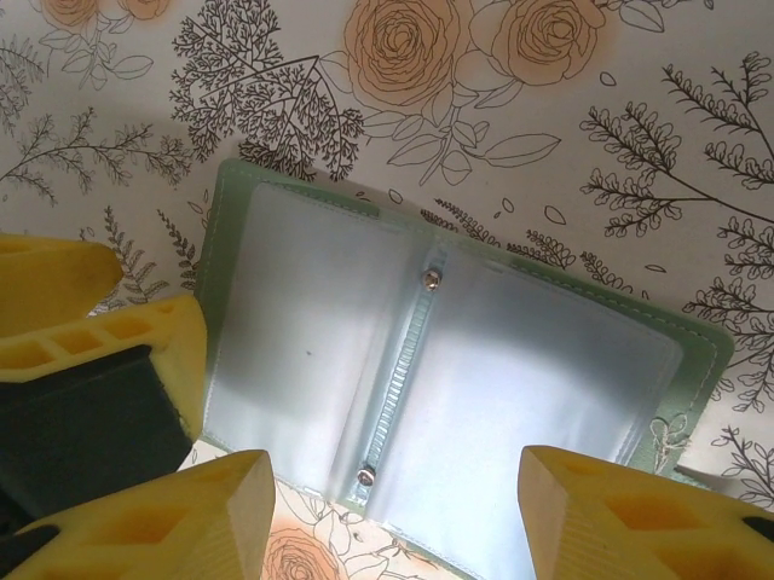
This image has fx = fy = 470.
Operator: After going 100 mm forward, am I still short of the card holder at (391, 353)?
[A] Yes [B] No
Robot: [B]
